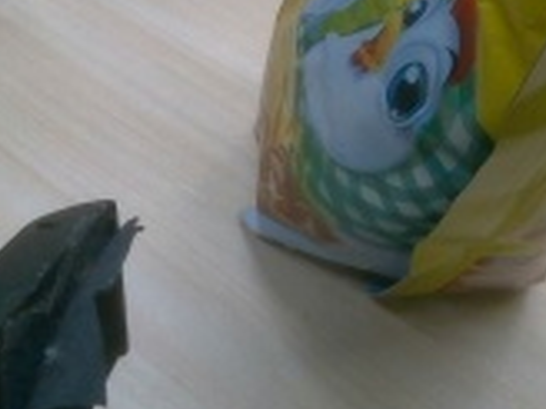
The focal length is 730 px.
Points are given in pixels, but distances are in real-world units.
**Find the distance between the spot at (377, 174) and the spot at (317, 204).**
2.3 centimetres.

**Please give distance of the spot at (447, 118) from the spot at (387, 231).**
3.3 centimetres.

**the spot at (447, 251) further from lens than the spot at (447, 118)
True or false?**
True.

